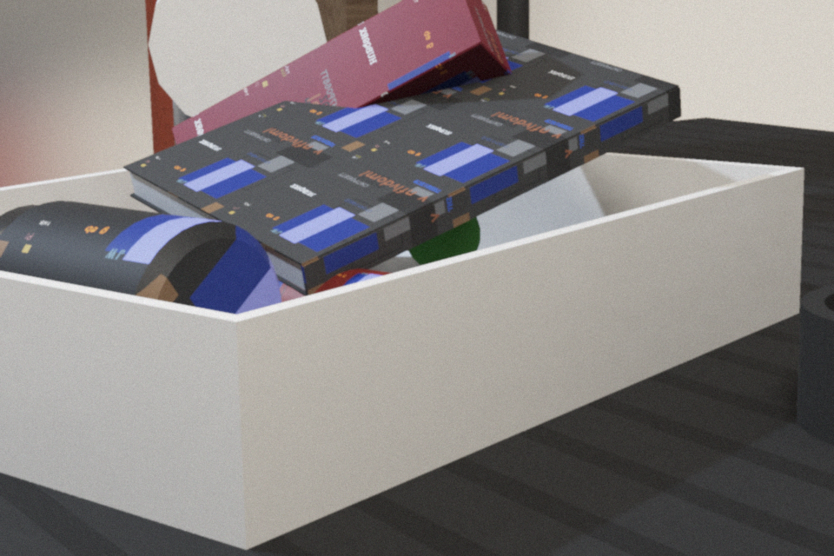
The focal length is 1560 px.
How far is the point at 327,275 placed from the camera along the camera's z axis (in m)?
0.646

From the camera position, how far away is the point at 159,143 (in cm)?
313.8

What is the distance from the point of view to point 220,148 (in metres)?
0.749

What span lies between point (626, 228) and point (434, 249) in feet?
0.531

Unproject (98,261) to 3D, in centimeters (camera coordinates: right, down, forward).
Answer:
(-12.2, -0.6, 59.7)

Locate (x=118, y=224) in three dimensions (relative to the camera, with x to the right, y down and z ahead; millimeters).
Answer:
(-117, -21, 612)

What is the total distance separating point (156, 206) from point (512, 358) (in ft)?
0.714

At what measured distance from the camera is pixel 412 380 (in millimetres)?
556

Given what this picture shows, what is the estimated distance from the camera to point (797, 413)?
619 mm

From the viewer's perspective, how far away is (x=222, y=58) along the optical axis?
3.190ft

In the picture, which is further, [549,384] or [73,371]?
[549,384]

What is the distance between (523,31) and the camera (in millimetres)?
1026

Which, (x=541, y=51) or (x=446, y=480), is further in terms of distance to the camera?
(x=541, y=51)

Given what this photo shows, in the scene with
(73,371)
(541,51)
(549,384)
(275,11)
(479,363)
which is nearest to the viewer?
(73,371)

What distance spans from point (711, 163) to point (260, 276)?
295 millimetres

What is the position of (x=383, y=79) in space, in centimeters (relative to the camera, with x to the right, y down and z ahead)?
(-1.6, -9.8, 76.9)

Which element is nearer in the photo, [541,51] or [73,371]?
[73,371]

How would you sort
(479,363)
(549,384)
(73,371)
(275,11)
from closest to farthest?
(73,371)
(479,363)
(549,384)
(275,11)

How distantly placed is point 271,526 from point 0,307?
0.442 ft

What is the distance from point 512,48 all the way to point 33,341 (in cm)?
35.2

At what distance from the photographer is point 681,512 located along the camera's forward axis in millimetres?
524

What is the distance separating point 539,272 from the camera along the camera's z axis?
24.07 inches

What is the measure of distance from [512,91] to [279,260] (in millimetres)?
173
